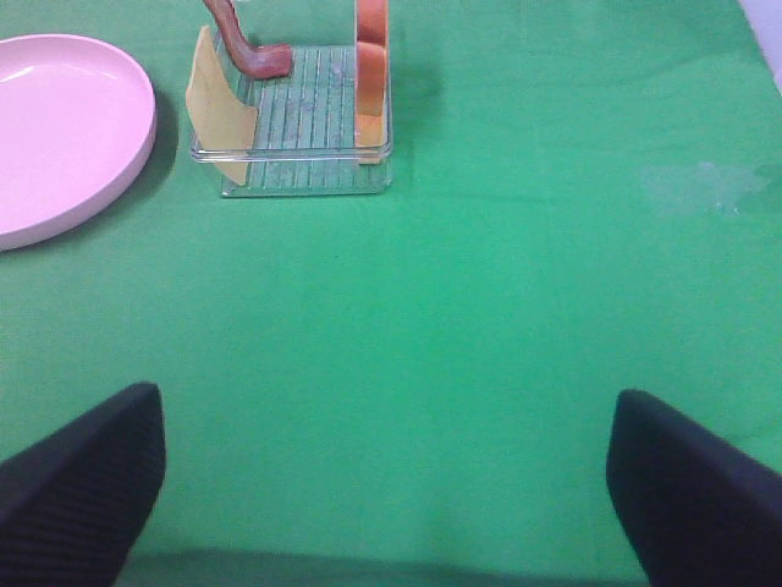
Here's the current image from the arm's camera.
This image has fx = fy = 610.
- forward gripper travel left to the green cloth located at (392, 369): 0.208 m
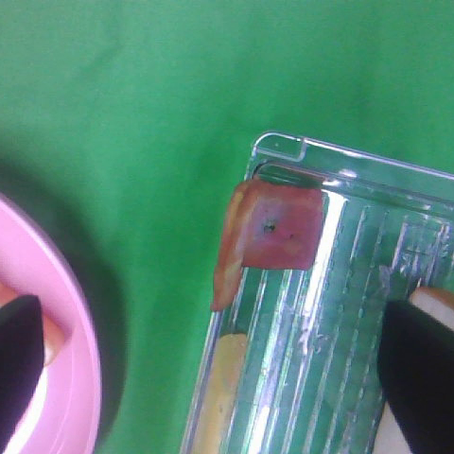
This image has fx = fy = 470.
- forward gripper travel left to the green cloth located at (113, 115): 0.114 m
